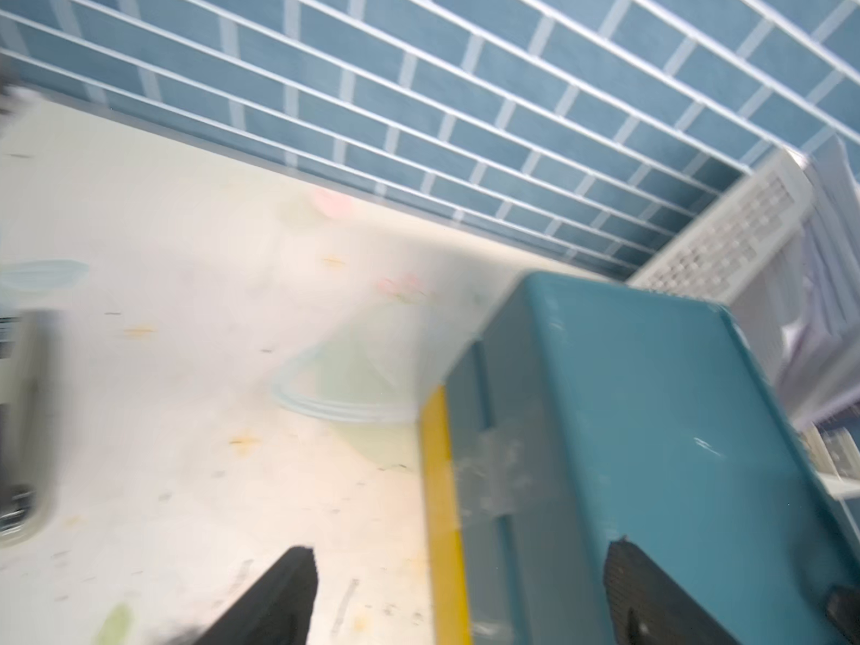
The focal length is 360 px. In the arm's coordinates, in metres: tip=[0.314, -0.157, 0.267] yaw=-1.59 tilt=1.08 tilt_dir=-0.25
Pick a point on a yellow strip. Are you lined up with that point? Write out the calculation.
Yellow strip: pixel (437, 458)
Going straight down, the gripper lands at: (333, 572)
Error right in the image ≈ 0.070 m
Error up in the image ≈ 0.082 m
Image right, in the arm's axes = (cos(yaw), sin(yaw)) = (cos(-1.59), sin(-1.59)) = (-0.019, -1.000)
Image up, in the arm's axes = (-sin(yaw), cos(yaw)) = (1.000, -0.019)
Move = error right · image right + error up · image up = 0.070 · (-0.019, -1.000) + 0.082 · (1.000, -0.019) = (0.081, -0.072) m
New position = tip + move = (0.314, -0.157) + (0.081, -0.072) = (0.395, -0.229) m
Length of the move = √(0.081² + (-0.072)²) = 0.108 m
Lined up (within 0.02 m)? 0.108 ≥ 0.02, so no
